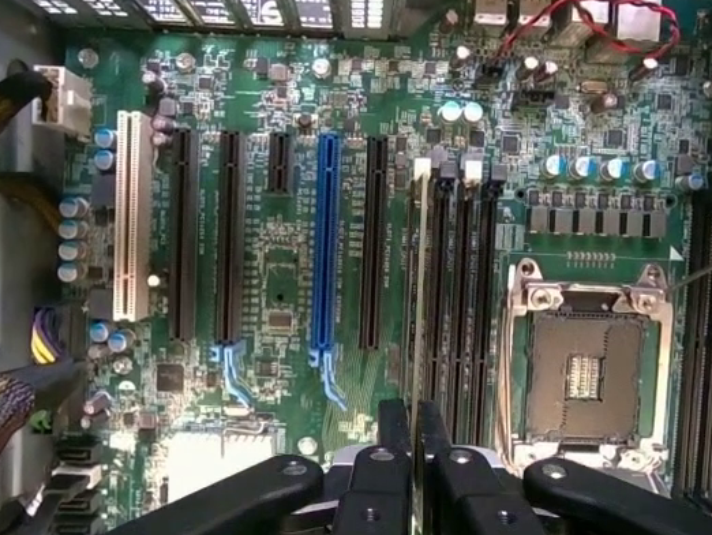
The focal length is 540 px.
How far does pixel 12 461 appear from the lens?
222mm

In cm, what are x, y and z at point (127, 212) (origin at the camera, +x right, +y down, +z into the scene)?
(-9.2, -2.2, 21.7)

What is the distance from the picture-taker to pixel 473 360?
23.1cm

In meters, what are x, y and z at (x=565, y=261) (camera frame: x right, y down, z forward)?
(0.091, -0.003, 0.231)

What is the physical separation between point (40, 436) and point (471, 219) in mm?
204

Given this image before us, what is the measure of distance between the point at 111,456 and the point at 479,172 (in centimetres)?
19.8

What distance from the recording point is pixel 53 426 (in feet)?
0.689

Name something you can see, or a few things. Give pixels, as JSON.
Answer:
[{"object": "long thin green ram stick", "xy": [420, 272]}]

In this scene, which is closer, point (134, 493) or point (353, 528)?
point (353, 528)

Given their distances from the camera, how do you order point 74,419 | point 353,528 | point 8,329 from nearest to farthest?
1. point 353,528
2. point 8,329
3. point 74,419

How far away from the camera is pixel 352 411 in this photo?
0.234 meters

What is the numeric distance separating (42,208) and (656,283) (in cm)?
26.3

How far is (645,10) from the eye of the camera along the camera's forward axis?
0.197 meters

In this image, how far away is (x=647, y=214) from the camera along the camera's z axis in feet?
0.736

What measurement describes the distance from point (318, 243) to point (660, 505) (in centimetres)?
16.2

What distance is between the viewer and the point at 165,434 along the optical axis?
0.235m

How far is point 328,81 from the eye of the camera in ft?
0.750
